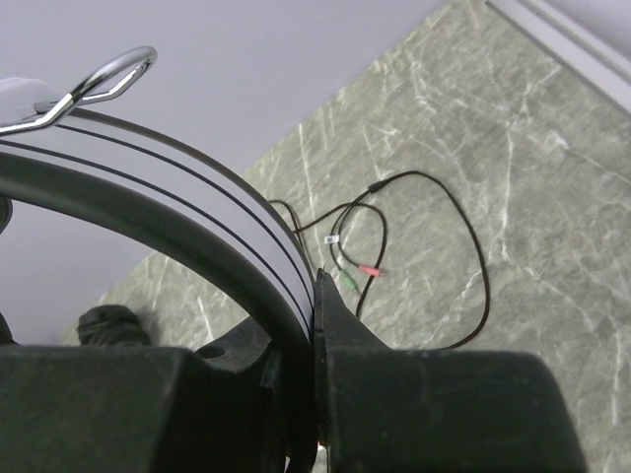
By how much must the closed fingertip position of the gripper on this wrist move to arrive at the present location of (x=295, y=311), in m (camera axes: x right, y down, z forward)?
(-0.001, -0.001, -0.060)

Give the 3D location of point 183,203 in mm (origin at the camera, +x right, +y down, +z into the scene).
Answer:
(-27, -6, 76)

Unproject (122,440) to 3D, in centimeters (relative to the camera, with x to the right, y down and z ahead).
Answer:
(-1.5, 1.6, 2.9)

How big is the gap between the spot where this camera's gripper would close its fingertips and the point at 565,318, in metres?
0.353

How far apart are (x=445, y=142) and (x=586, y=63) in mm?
179

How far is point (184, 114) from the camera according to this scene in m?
0.592

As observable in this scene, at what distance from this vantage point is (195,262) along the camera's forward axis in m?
0.074

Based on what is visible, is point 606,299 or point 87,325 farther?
point 87,325

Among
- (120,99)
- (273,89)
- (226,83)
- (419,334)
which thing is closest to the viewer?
(419,334)

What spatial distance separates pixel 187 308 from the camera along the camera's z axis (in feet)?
2.289

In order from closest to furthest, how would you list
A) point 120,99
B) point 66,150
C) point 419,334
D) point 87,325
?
point 66,150
point 419,334
point 120,99
point 87,325

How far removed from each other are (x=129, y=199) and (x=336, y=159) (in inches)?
21.96

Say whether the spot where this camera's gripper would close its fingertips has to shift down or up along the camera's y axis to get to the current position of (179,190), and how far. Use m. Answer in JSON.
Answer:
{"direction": "up", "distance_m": 0.027}

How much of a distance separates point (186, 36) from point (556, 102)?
1.537 feet

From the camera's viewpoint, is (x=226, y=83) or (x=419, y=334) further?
(x=226, y=83)

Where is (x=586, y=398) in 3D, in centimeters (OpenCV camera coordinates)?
(24.8, 15.5, 36.1)

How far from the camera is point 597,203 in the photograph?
0.402 meters

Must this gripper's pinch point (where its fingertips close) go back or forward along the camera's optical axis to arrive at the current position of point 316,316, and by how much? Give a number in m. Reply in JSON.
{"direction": "back", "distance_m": 0.050}

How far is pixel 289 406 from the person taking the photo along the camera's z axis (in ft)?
0.280

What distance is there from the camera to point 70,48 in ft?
1.525

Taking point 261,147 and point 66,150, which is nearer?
point 66,150

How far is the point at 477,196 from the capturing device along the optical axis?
0.473 m

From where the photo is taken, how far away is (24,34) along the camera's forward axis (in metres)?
0.438

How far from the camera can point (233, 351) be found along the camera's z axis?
0.075m

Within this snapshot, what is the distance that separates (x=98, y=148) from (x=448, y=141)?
501 mm

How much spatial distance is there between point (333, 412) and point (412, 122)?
0.567 metres
